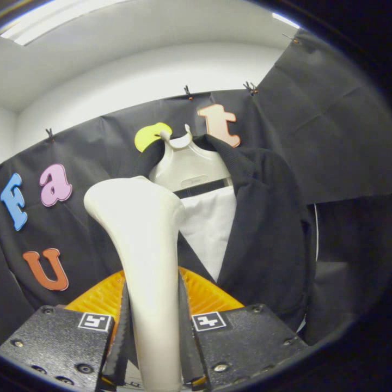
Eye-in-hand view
[request] Give the depth of the garment steamer at pixel (143, 239) relative to the camera. In m, please. Number only.
[reply] 0.114
[request] I need to know: is point (111, 124) over 1 m from the camera?
[reply] No
[request] Hey, which is nearer the camera, the white room wall at pixel (130, 81) or the dark jacket at pixel (265, 218)?
[reply] dark jacket
[request] Quick one: point (232, 196) nearer the lens than point (90, 150)?
[reply] Yes
